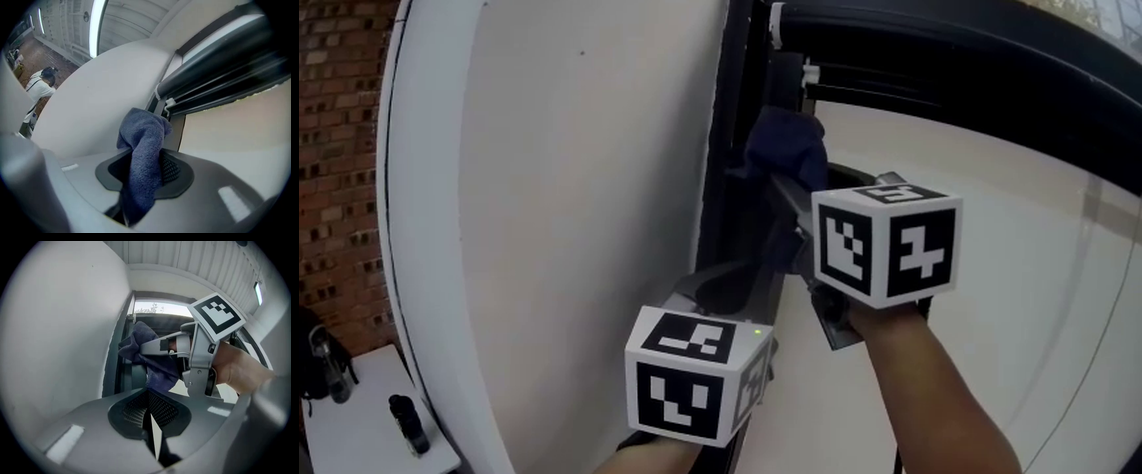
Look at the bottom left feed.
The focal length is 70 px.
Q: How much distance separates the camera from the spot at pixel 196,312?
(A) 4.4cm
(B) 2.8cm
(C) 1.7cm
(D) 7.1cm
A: D
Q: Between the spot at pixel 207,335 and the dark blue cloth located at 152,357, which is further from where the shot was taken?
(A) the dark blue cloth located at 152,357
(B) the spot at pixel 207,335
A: A
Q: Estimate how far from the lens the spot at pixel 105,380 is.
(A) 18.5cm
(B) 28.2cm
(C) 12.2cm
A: C
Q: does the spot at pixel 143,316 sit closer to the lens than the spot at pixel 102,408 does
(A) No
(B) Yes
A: A
